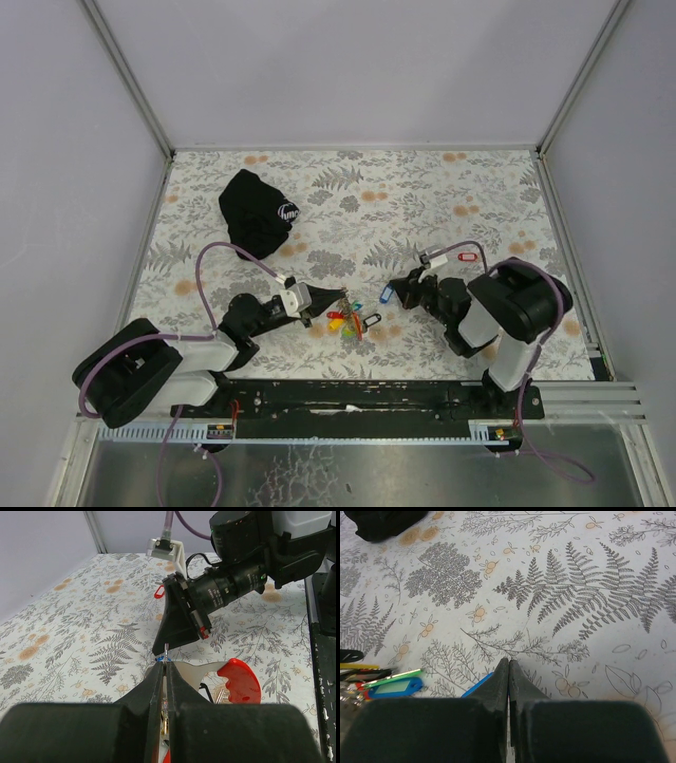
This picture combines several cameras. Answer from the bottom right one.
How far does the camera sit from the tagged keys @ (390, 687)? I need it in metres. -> 0.184 metres
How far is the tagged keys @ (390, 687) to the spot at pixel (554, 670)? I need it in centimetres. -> 14.6 centimetres
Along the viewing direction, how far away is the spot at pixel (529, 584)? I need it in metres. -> 0.198 metres
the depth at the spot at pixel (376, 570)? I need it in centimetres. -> 30.9 centimetres
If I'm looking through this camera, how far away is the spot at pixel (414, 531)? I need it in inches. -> 12.5 inches
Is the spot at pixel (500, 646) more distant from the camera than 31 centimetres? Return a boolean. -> false
